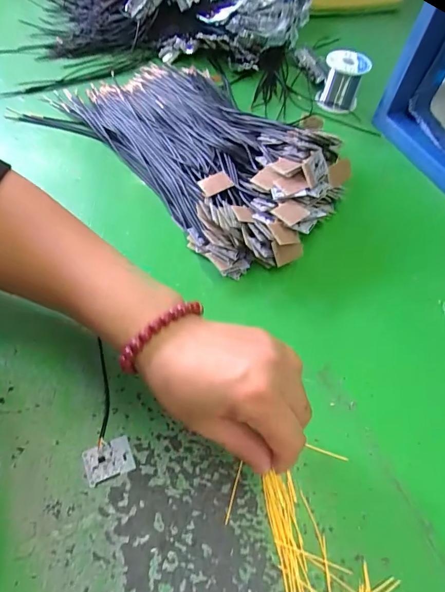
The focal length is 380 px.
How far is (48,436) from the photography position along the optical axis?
0.903 feet

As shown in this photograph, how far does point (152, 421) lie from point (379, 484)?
0.573ft

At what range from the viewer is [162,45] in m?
0.623

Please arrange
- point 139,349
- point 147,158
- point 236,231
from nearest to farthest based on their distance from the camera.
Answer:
1. point 139,349
2. point 236,231
3. point 147,158

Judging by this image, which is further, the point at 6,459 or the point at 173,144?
the point at 173,144

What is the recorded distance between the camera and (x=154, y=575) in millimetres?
237

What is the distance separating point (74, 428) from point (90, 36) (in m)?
0.644

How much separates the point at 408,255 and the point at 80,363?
34.6 centimetres

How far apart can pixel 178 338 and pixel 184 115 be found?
0.381 meters

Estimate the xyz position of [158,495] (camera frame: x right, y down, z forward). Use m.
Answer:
(-0.044, 0.138, 0.262)

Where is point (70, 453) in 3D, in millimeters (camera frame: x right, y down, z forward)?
(-108, 112, 269)

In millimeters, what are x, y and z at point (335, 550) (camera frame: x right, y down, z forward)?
(75, 169, 252)

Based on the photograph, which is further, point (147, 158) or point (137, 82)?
point (137, 82)

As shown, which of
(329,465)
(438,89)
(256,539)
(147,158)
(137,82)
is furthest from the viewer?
(137,82)

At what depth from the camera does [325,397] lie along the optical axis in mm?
312

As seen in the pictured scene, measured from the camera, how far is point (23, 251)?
254 millimetres

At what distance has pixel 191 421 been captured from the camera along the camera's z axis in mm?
224

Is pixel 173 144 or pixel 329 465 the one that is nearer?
pixel 329 465

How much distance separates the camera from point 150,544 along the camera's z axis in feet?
0.805

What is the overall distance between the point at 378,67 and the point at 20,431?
2.732ft

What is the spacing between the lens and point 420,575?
24.9 cm

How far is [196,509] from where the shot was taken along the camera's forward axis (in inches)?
10.18

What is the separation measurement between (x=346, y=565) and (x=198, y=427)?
5.42 inches
